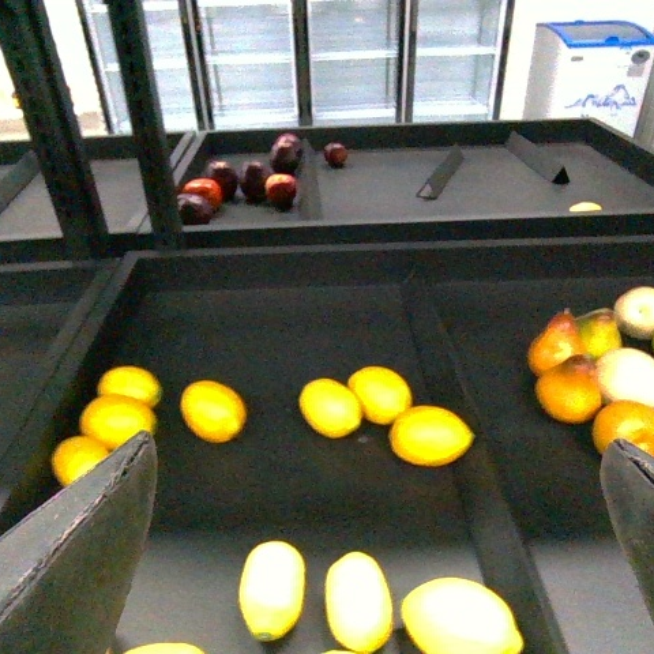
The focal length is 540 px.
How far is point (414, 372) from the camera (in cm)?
78.7
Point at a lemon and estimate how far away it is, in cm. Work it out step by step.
Position in the image: (431, 435)
Edge pixels: (404, 411), (453, 460)
Size in the image = sqrt((453 - 404)^2 + (460 - 411)^2) = 69 px
True size ≈ 7.9 cm
Depth = focal length * true size / size in the image = 540 * 7.9 / 69 = 61.8 cm
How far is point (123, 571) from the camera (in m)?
0.086
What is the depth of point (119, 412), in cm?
64.8
